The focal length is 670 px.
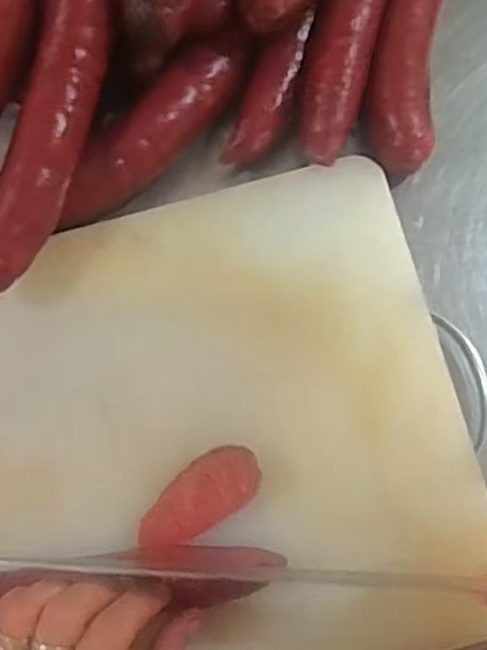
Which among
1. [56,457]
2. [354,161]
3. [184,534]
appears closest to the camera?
[184,534]

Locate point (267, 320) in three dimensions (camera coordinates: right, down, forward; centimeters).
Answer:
(1.5, -0.1, 40.2)

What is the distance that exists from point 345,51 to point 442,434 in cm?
23.3

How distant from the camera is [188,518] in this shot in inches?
13.88

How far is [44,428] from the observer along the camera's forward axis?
38.9 centimetres

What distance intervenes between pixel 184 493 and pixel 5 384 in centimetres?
12.8

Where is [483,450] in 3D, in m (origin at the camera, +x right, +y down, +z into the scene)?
(0.144, 0.076, 0.395)

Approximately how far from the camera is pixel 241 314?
1.325 ft

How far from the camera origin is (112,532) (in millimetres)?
367

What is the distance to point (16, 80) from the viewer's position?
412 millimetres

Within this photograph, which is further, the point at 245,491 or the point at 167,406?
the point at 167,406

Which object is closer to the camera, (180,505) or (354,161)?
(180,505)

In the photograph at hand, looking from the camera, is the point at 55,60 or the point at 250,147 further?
the point at 250,147

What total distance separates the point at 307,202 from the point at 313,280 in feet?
0.166

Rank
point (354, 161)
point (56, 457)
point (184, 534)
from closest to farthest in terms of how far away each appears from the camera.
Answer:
1. point (184, 534)
2. point (56, 457)
3. point (354, 161)

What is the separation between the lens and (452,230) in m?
0.442

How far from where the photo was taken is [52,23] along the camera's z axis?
0.394 metres

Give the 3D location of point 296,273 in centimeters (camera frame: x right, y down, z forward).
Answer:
(3.2, -2.9, 40.8)

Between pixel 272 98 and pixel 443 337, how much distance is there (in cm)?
18.1

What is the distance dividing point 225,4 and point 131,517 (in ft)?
1.012

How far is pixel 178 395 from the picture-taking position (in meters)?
0.394

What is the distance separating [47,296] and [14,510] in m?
0.129

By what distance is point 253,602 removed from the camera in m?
0.362
